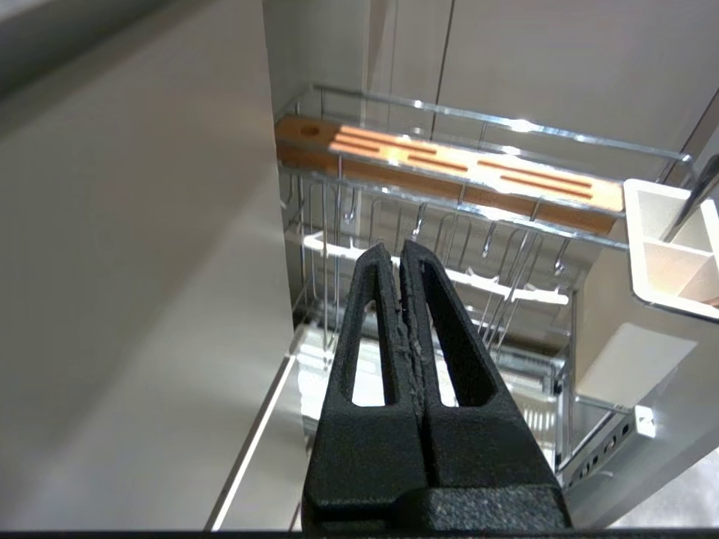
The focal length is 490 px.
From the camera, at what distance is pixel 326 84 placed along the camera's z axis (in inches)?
23.88

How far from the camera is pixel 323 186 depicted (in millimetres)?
536

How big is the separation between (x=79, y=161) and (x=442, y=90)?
561 mm

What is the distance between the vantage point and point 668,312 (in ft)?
1.265

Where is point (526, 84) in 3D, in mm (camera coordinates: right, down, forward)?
(208, -233, 613)

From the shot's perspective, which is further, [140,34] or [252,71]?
[252,71]

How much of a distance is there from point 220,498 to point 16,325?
0.302 m

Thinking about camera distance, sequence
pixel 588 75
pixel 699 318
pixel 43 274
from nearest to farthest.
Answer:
1. pixel 43 274
2. pixel 699 318
3. pixel 588 75

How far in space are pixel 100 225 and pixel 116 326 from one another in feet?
0.158

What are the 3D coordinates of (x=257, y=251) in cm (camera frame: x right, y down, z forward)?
(-7.5, -1.3, 35.2)

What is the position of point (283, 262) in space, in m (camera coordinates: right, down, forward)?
(-0.066, -0.006, 0.419)

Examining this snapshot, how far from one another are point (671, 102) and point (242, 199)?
544mm

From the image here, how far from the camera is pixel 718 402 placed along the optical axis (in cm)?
41.8

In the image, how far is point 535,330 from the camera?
94.9cm

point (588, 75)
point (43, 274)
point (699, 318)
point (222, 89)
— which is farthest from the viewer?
point (588, 75)

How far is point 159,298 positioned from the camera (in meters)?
0.238

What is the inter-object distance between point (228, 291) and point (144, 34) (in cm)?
17.1

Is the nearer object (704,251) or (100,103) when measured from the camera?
(100,103)

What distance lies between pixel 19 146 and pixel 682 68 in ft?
2.126

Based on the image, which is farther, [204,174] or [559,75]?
[559,75]

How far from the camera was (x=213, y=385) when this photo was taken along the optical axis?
329 millimetres

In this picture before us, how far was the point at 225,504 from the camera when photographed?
420 millimetres

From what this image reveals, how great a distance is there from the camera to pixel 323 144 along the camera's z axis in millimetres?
516
